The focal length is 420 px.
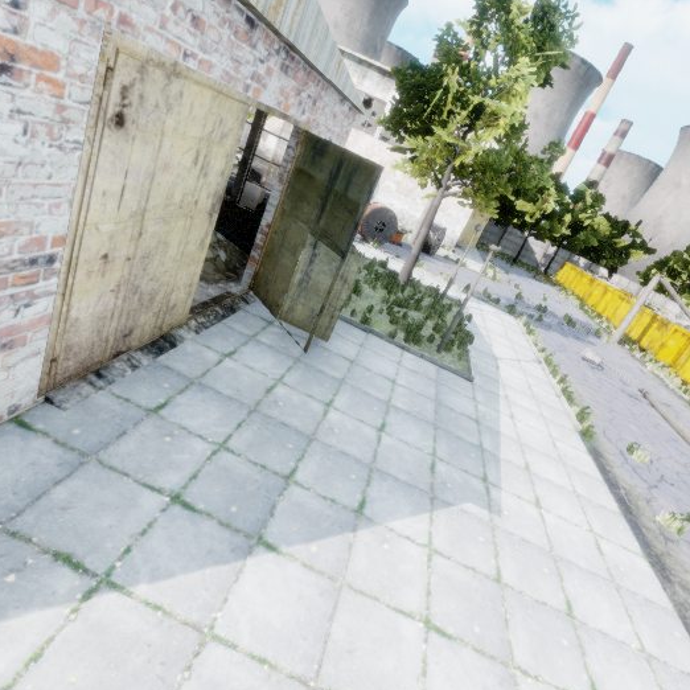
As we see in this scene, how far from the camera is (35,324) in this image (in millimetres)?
4590

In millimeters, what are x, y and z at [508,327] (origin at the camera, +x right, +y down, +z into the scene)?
(7223, -830, 18127)

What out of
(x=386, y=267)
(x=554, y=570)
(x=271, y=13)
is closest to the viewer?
(x=271, y=13)

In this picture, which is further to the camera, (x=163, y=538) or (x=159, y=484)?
(x=159, y=484)

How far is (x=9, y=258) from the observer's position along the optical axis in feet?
12.9

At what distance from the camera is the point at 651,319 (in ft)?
89.7

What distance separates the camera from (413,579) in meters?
5.07

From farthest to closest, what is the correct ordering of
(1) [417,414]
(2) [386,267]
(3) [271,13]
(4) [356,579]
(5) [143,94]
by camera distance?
(2) [386,267], (1) [417,414], (3) [271,13], (4) [356,579], (5) [143,94]

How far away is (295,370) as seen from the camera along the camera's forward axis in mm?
8099

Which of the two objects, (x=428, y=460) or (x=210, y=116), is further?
(x=428, y=460)

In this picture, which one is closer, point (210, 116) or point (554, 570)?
point (210, 116)

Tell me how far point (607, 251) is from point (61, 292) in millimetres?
59238

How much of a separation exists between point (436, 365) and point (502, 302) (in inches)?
547

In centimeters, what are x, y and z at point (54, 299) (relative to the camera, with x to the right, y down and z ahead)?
(-303, -50, 466)

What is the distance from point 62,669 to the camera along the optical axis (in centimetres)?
335

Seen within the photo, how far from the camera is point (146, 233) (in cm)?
550

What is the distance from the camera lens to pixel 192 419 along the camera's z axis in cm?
598

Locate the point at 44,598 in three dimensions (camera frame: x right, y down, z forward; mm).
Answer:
(-2349, 1972, 3672)

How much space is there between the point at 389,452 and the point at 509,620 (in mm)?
2706

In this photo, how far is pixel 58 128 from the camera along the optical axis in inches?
145

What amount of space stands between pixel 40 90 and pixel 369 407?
20.6 feet

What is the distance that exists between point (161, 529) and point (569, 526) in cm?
628

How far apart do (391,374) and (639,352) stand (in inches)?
989
